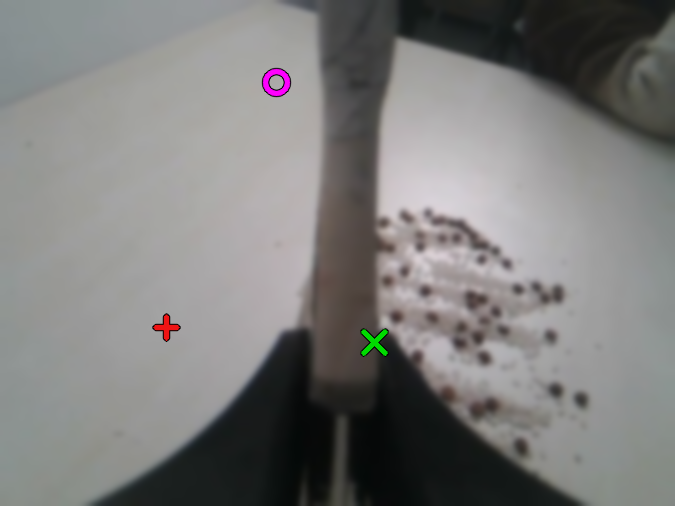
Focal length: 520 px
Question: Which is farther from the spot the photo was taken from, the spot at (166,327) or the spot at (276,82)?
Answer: the spot at (276,82)

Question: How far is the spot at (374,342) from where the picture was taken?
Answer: about 8.5 centimeters

